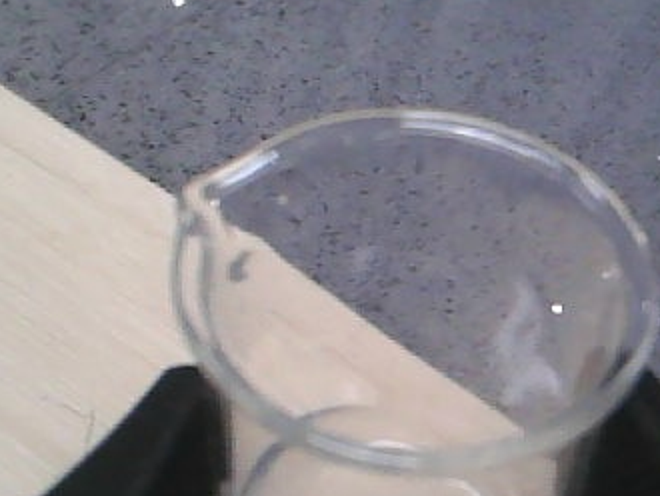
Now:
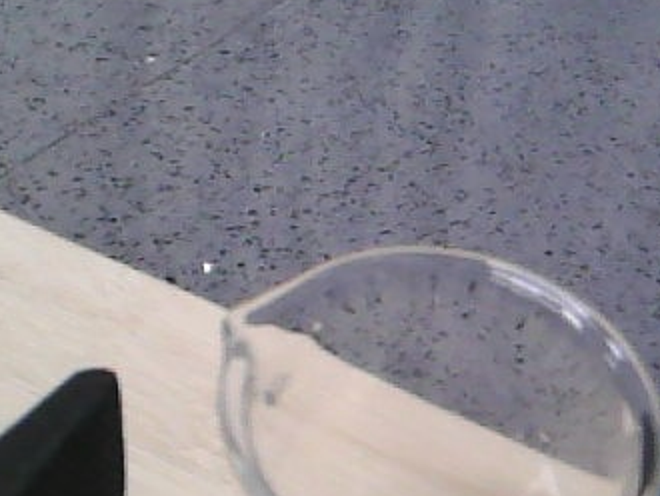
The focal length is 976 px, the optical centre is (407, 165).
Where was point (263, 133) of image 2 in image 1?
[269, 86]
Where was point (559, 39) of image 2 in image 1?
[515, 35]
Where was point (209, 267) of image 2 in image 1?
hidden
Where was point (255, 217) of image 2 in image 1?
hidden
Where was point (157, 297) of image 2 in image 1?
hidden
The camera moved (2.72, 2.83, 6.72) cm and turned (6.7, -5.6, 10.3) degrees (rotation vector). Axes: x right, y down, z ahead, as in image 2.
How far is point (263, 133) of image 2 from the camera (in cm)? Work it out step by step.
Same point in image 1: (269, 86)
Lens distortion: small
Without the rotation = (269, 86) rotated by (-6.7, 5.6, -10.3) degrees = (363, 217)
Disparity in x = 363 − 263 = 100 px
Pixels from centre = 363 − 407 = -44 px
Depth = (focal length × move right − pixels from centre × move ahead) / disparity = (976 × 2.72 − (-44) × 6.72) / 100 = (2654.72 − (-295.68)) / 100 = 2950.4 / 100 = 29.5 cm
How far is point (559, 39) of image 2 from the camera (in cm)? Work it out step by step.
Same point in image 1: (515, 35)
Lens distortion: small
Without the rotation = (515, 35) rotated by (-6.7, 5.6, -10.3) degrees = (596, 122)
Disparity in y = 122 − 39 = 83 px
Pixels from centre = 122 − 165 = -43 px
Depth = (focal length × move down − pixels from centre × move ahead) / disparity = (976 × 2.83 − (-43) × 6.72) / 83 = (2762.08 − (-288.96)) / 83 = 3051.04 / 83 = 36.8 cm
